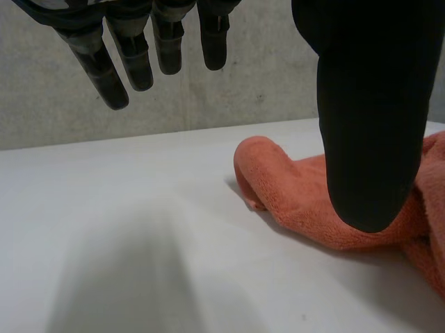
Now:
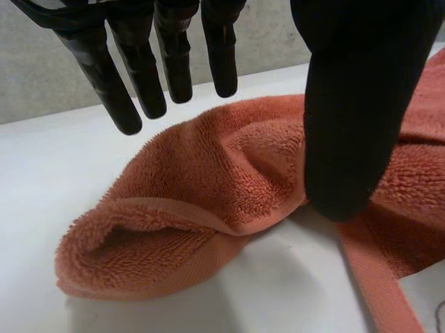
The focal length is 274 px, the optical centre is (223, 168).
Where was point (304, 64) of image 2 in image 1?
[272, 123]
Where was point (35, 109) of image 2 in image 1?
[9, 142]
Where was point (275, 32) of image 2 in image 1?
[245, 93]
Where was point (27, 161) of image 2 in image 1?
out of view
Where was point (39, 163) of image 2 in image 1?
out of view
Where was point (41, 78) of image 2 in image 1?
[19, 115]
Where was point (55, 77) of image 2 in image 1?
[33, 115]
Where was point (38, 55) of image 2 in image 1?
[20, 94]
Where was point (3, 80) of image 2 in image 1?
out of view
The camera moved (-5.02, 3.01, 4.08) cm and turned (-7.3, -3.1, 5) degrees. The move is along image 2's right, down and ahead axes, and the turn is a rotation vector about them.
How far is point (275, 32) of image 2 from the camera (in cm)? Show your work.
In image 1: (245, 93)
Lens distortion: small
Without the rotation = (245, 93) rotated by (7.3, 3.1, -5) degrees = (253, 51)
Disparity in x = 253 - 275 = -22 px
Pixels from centre = 253 - 223 = 30 px
Depth = (focal length × move right - pixels from centre × move ahead) / disparity = (274 × (-5.02) - 30 × 4.08) / (-22) = (-1375.48 - 122.4) / (-22) = -1497.88 / (-22) = 68.1 cm
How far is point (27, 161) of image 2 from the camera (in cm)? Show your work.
In image 1: out of view, so can't triangulate
Depth by eye ≈ 33.1 cm
